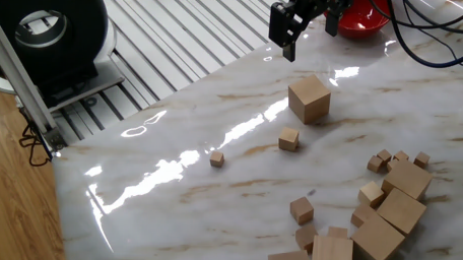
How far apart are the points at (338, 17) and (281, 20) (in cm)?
12.8
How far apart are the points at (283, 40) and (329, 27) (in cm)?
11.8
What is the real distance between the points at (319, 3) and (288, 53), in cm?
8.7
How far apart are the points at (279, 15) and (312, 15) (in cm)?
5.6
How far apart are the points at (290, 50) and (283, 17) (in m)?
0.072
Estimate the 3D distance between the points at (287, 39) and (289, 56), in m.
0.039
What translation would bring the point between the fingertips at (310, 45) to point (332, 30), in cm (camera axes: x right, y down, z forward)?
3.6, -2.5, 0.8
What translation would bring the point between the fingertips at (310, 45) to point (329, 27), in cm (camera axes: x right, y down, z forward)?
3.2, -3.0, 1.1
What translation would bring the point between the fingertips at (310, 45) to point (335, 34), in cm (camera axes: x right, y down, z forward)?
4.1, -2.0, 0.9
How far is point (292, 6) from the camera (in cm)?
65.9
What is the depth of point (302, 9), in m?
0.666
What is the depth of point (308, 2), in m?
0.665
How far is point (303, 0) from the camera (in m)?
0.655
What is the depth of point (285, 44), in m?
0.700
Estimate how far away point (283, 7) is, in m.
0.643
